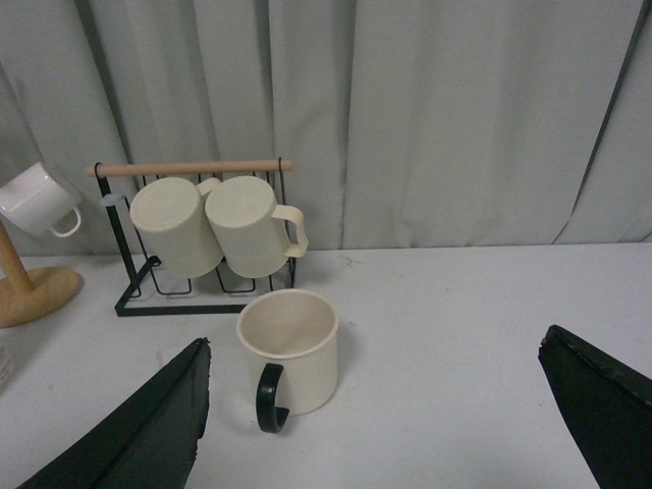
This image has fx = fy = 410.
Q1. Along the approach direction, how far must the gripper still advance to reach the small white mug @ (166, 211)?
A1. 309 mm

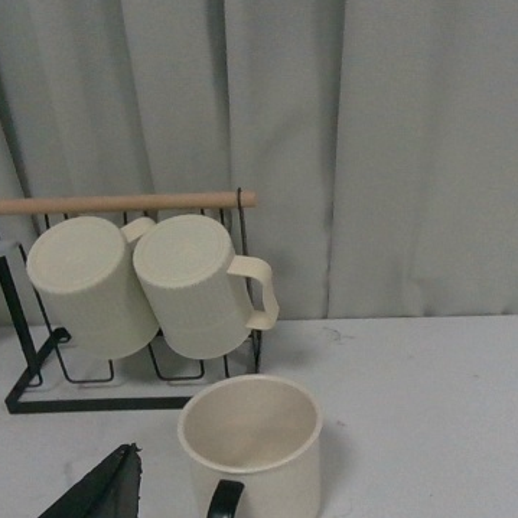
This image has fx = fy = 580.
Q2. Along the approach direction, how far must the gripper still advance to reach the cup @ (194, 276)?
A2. 300 mm

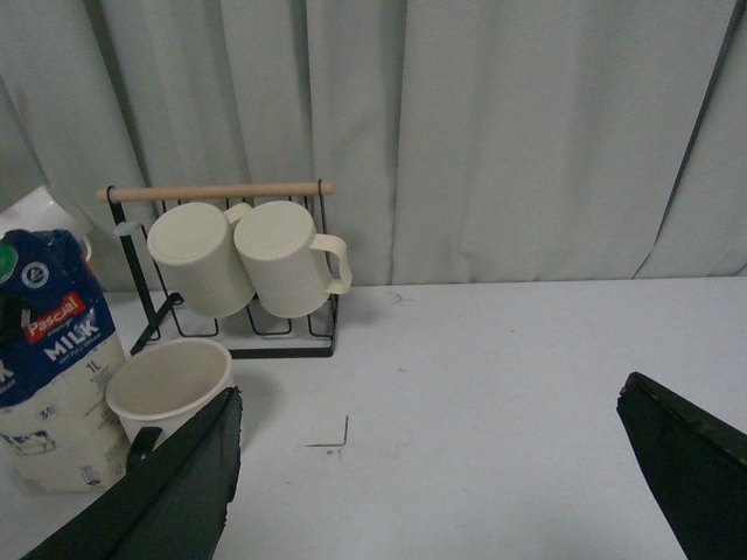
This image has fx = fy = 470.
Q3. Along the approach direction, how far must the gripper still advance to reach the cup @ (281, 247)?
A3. 302 mm

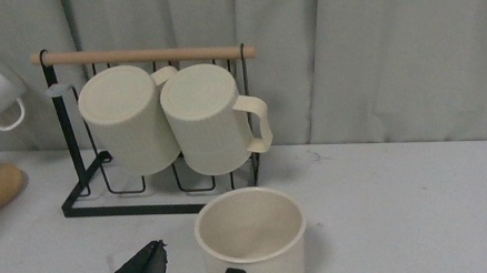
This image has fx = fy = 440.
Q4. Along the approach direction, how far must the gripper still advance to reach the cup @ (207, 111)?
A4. 300 mm

